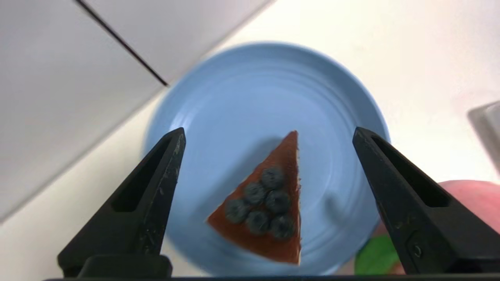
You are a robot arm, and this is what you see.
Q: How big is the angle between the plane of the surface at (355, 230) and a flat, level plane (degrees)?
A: 52
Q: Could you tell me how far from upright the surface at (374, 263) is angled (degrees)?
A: 24
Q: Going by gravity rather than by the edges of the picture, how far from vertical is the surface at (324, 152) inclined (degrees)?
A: 88
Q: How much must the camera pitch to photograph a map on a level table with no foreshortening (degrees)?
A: 16
